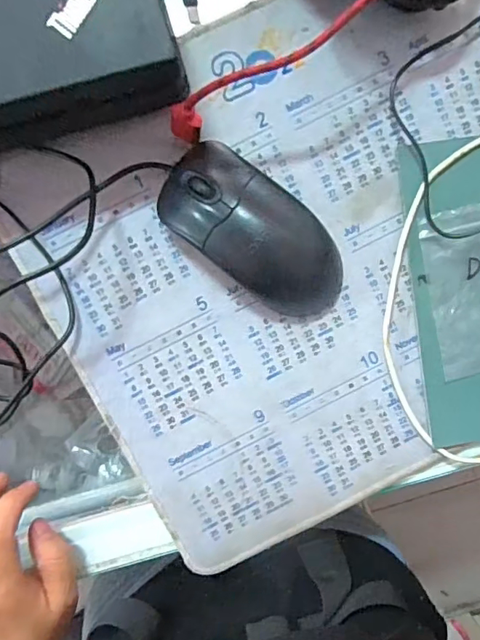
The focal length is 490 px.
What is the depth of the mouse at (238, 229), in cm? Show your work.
Edge pixels: (171, 168), (338, 298)
Actual size ≈ 12.0 cm
Size in pixels = √((338 - 171)² + (298 - 168)²) = 212 px
Depth = focal length · actual size / size in pixels = 490 · 12.0 / 212 = 27.7 cm
